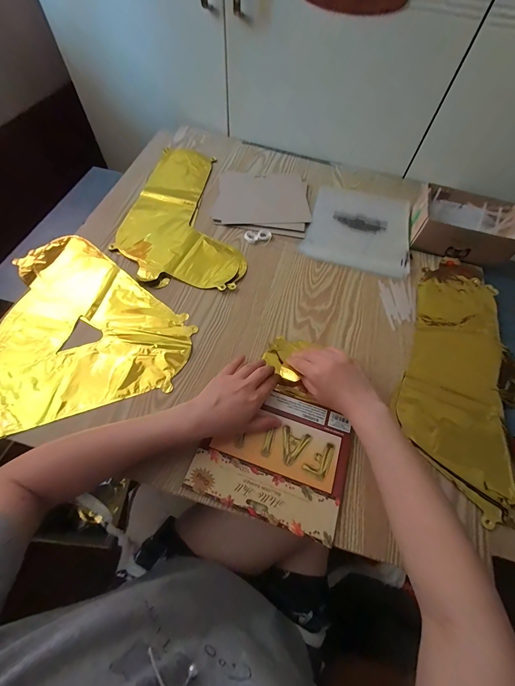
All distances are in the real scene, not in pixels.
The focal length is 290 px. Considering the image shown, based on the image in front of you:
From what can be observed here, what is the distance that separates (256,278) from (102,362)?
0.294 meters

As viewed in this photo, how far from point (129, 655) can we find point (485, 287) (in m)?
0.723

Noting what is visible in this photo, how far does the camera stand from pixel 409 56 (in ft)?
1.865

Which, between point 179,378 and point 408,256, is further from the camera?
point 408,256

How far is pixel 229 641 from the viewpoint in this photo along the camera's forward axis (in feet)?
0.882

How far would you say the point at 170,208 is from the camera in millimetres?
610

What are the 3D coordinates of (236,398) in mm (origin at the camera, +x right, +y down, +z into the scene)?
(-28, 72, 369)

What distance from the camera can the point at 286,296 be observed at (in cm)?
51.7

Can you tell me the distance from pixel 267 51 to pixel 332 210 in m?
0.359

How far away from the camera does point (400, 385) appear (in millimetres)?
444

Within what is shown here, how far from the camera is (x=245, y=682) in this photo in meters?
0.225

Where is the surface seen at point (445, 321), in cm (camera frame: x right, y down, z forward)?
(33.5, -3.9, 51.0)

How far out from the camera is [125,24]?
0.817 metres

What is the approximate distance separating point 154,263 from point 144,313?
0.103 m

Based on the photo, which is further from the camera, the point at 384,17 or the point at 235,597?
the point at 384,17

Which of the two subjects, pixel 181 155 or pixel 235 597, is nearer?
pixel 235 597

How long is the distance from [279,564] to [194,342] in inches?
14.34

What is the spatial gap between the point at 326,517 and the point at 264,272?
40.1 cm

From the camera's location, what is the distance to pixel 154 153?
682mm

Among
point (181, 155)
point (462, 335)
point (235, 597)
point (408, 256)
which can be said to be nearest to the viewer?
point (235, 597)

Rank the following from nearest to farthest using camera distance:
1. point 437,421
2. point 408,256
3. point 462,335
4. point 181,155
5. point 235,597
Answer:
1. point 235,597
2. point 437,421
3. point 462,335
4. point 408,256
5. point 181,155

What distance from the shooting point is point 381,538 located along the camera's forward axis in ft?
1.132

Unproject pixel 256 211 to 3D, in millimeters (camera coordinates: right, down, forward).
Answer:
(-3, -273, 593)
